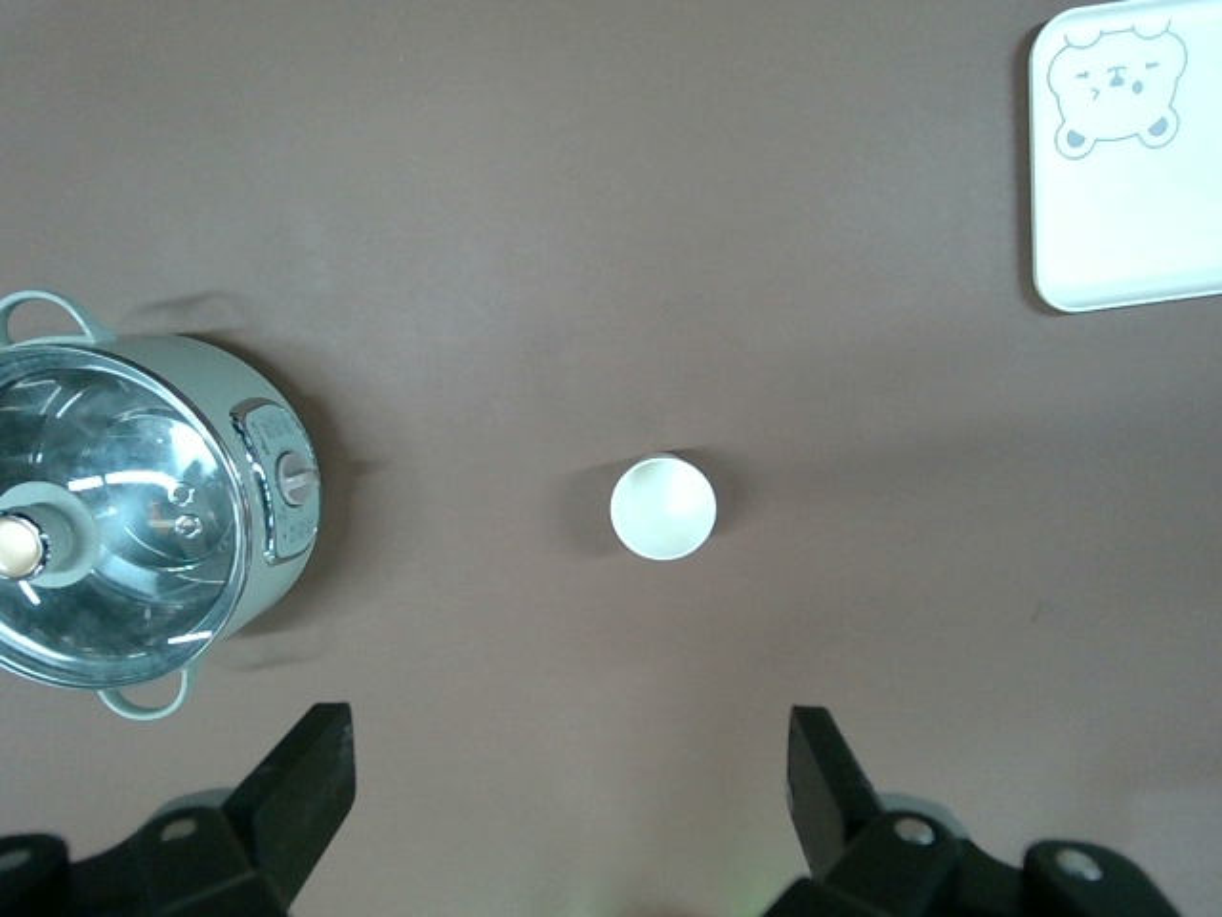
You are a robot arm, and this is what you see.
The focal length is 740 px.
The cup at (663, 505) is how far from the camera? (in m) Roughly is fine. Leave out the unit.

0.55

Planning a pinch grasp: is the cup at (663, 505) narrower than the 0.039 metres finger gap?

no

